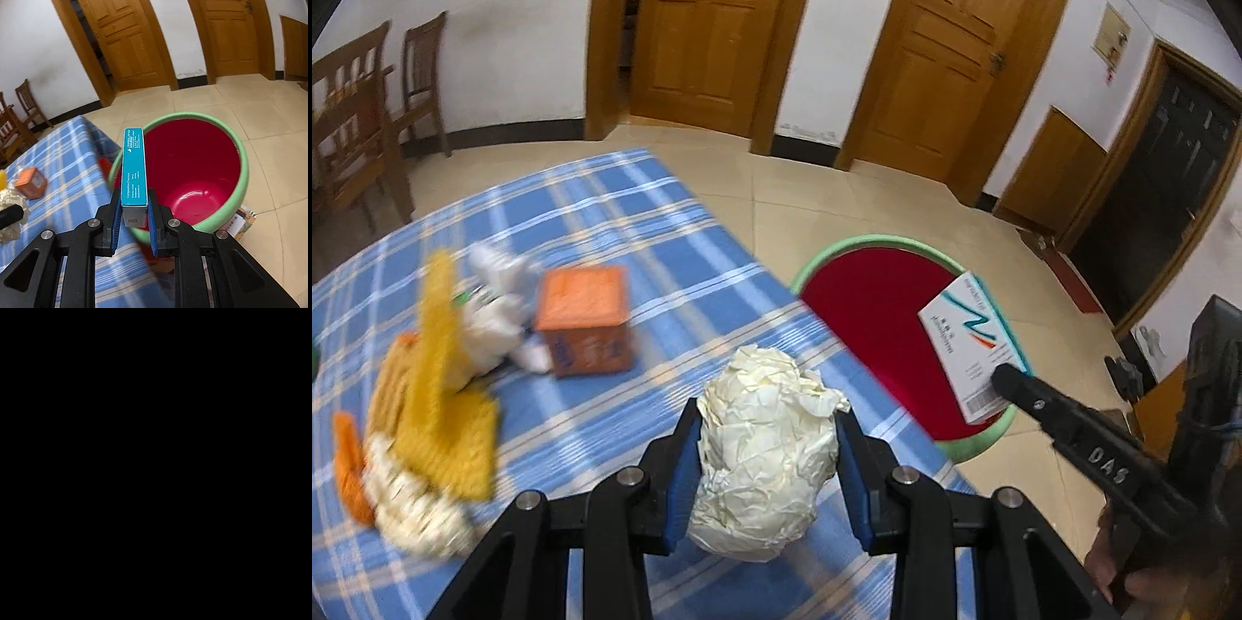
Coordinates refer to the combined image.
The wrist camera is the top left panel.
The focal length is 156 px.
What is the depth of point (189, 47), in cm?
127.5
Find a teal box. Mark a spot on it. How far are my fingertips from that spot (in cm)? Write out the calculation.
Where the fingertips would meet: at (136, 195), depth ≈ 12.9 cm
Teal box: at (133, 166), depth ≈ 12.5 cm
Forward = object depth - fingertip depth = 12.5 - 12.9 = -0.4 cm
Right of the fingertips ≈ -0.3 cm
Down from the fingertips ≈ -2.5 cm
Straight-line distance = √(forward² + right² + down²) = √((-0.4)² + (-0.3)² + (-2.5)²) = 2.5 cm
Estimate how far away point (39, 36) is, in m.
1.266
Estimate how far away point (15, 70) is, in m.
1.587
